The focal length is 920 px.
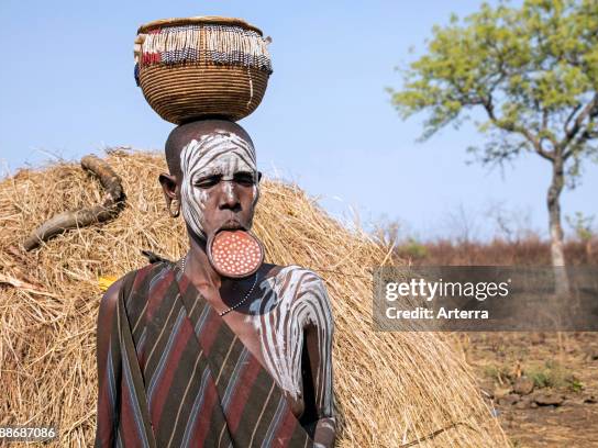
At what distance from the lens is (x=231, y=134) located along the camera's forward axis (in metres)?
2.31

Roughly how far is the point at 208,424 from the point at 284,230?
295 centimetres

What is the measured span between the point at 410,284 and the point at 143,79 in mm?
3130

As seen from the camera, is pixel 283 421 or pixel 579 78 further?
pixel 579 78

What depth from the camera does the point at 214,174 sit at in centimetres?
226

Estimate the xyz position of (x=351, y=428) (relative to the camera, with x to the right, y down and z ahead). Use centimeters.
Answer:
(24, 95, 423)

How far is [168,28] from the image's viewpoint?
2263 millimetres

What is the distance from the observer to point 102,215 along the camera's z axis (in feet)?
15.8

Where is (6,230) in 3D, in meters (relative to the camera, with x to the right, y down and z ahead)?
(-1.54, 0.03, 4.84)

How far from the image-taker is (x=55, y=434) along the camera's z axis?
398 cm

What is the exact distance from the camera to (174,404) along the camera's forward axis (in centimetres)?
217

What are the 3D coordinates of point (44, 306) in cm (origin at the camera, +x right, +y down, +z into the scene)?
(-120, 39, 434)

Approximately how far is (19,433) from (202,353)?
7.03 ft

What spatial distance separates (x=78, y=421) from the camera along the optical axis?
13.0 ft

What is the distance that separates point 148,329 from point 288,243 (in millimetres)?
2793

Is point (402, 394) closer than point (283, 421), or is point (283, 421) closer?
point (283, 421)

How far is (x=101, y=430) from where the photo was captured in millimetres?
2222

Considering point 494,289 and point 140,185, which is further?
point 494,289

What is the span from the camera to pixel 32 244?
4.67 meters

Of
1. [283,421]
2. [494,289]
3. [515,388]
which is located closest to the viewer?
[283,421]

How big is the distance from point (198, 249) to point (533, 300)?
50.9ft

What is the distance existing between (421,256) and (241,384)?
1963cm

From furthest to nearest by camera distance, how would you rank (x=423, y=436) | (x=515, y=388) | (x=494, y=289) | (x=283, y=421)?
1. (x=494, y=289)
2. (x=515, y=388)
3. (x=423, y=436)
4. (x=283, y=421)
